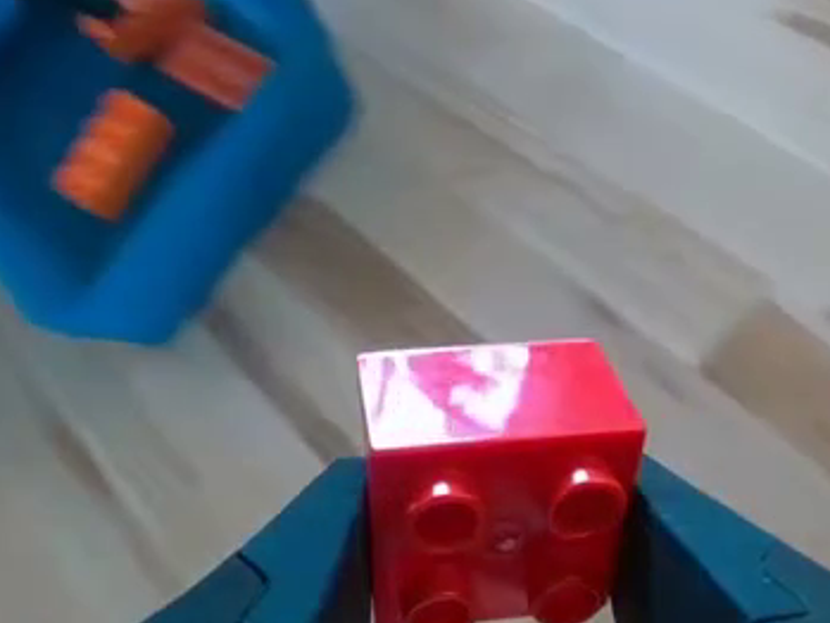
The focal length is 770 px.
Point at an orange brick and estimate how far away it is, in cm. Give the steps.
Position in the image: (212, 65)
Edge pixels: (200, 93), (228, 39)
Apparent size = √((228 − 200)² + (93 − 39)²) = 61 px
Real size ≈ 3.2 cm
Depth = focal length × real size ÷ apparent size = 770 × 3.2 ÷ 61 = 40.4 cm
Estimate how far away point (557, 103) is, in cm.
34.7
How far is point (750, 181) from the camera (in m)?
0.307
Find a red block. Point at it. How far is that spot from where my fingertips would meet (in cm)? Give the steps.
Where the fingertips would meet: at (486, 486), depth ≈ 10.9 cm
Red block: at (507, 431), depth ≈ 8.6 cm
Forward = object depth − fingertip depth = 8.6 − 10.9 = -2.3 cm
Right of the fingertips ≈ 0.0 cm
Down from the fingertips ≈ -1.0 cm
Straight-line distance = √(forward² + right² + down²) = √((-2.3)² + 0.0² + (-1.0)²) = 2.5 cm
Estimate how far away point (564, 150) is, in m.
0.340
